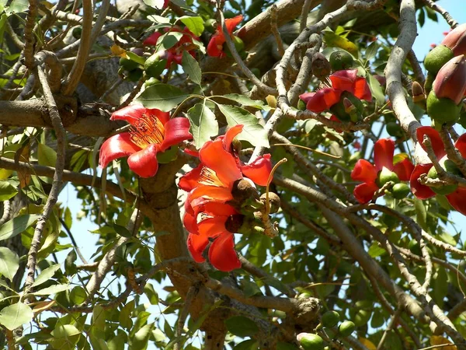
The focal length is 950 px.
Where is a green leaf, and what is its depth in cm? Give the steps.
Pixel: (161, 97)
Edges: (136, 99), (189, 96)
Size in the image = √((189 - 136)² + (99 - 96)²) = 53 px
Actual size ≈ 6.6 cm
Depth = focal length × actual size / size in the image = 950 × 6.6 / 53 = 118.3 cm
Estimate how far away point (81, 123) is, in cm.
136.6
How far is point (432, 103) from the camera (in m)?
0.96
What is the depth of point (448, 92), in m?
0.95
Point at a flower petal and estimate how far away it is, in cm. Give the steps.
Pixel: (138, 113)
Edges: (112, 113), (169, 114)
Size in the image = √((169 - 112)² + (114 - 113)²) = 57 px
Actual size ≈ 7.3 cm
Depth = focal length × actual size / size in the image = 950 × 7.3 / 57 = 121.7 cm
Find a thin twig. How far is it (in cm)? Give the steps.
Pixel: (55, 180)
Edges: (27, 292), (41, 67)
Size in the image = √((41 - 27)² + (292 - 67)²) = 225 px
Actual size ≈ 26.6 cm
Depth = focal length × actual size / size in the image = 950 × 26.6 / 225 = 112.3 cm
